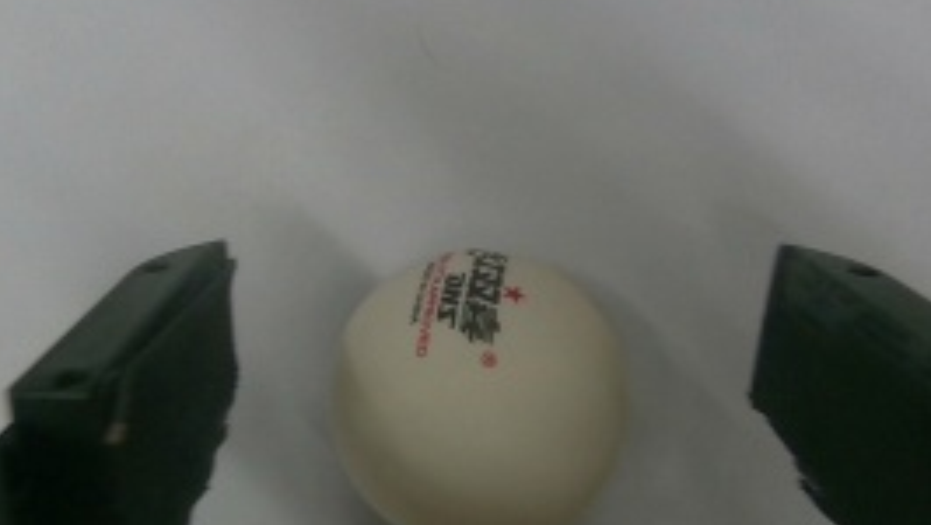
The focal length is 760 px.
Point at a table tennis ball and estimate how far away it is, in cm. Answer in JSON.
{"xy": [481, 400], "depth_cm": 8.8}
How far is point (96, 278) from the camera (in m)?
0.129
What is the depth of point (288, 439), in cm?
12.5
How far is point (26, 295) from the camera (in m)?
0.129
